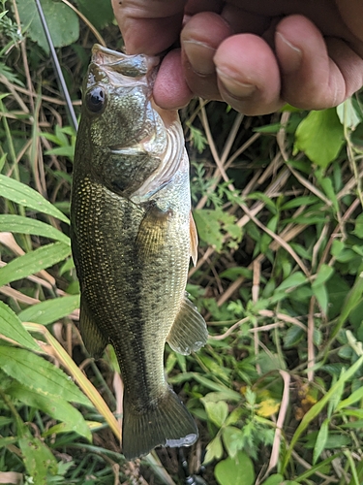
the broad green leaf @ (x=51, y=407) range from camera ... 260 millimetres
the point at (x=158, y=137) z-depth ... 235 millimetres
the point at (x=168, y=294) camera depth ... 252 millimetres
the point at (x=150, y=67) observed depth ... 226 millimetres
distance camera to the point at (x=330, y=21) ... 207 millimetres
real distance the broad green leaf @ (x=51, y=407) to the point at (x=150, y=67) ... 155 millimetres
straight-line distance the point at (x=158, y=137) to the point at (x=330, y=21) ... 79 millimetres
